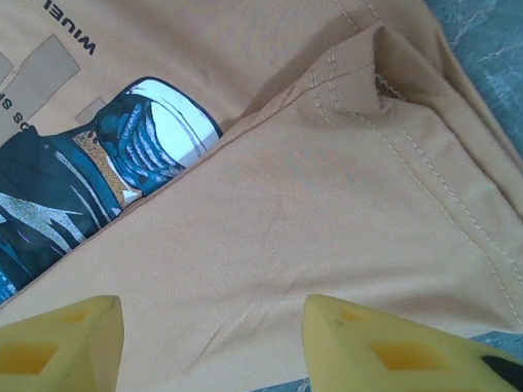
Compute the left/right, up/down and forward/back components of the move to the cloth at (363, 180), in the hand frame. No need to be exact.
53 millimetres right; 5 millimetres up; 55 millimetres forward
